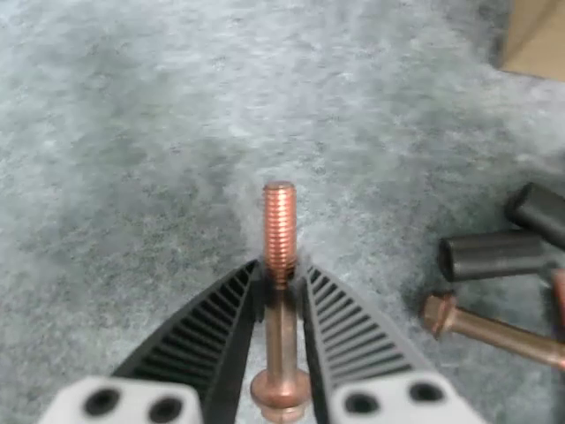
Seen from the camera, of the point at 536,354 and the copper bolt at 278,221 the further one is the point at 536,354.
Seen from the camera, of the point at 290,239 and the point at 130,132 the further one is the point at 130,132.
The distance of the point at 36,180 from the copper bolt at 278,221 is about 13 cm.
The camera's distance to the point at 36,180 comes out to 18 cm.
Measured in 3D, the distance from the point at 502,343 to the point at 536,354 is 1 cm.
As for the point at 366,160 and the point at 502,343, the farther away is the point at 366,160.
